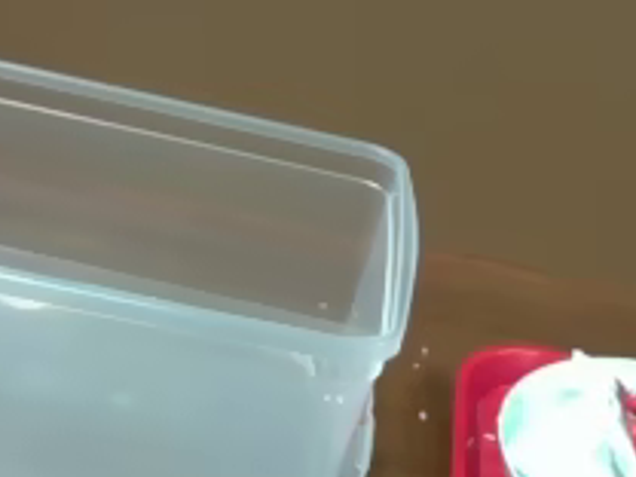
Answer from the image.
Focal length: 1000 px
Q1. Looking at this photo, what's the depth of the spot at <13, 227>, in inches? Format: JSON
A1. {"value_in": 19}

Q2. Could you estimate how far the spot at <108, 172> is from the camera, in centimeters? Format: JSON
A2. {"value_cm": 47}

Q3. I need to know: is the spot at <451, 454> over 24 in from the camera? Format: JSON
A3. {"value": false}

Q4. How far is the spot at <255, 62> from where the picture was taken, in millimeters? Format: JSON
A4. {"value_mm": 596}

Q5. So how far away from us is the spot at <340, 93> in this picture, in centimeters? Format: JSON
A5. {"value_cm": 60}

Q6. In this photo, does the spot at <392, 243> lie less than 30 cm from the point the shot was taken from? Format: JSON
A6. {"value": false}

